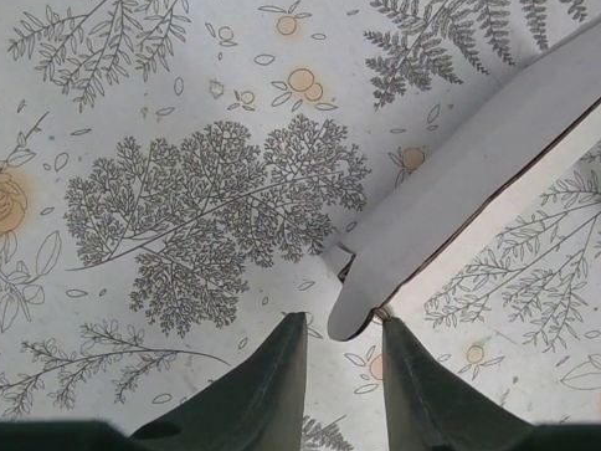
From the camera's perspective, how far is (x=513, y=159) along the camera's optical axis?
0.479 ft

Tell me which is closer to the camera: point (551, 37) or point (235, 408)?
point (235, 408)

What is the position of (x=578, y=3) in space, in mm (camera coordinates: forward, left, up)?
(236, -127, 101)

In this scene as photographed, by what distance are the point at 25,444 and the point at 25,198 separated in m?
0.23

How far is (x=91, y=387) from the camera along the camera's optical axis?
9.51 inches

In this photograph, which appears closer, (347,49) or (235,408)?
(235,408)

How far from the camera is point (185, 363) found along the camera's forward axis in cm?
24.1

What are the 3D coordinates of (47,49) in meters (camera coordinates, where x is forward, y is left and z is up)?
(0.242, 0.106, 0.074)

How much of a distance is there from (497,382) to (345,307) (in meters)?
0.13

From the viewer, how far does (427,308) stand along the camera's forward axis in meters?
0.24

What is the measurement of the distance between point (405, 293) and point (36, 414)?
0.614 feet

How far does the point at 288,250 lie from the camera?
0.24m

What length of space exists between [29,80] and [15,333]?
0.11 meters

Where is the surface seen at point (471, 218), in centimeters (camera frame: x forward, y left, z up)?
(14.2, -4.7, 0.2)

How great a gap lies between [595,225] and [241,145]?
0.17 meters

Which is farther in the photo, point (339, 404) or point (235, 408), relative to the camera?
point (339, 404)

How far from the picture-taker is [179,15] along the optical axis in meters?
0.24

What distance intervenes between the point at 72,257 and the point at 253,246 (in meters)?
0.08

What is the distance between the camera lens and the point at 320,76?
23.9 cm

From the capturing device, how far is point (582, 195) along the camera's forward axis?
236mm

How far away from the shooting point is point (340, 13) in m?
0.24
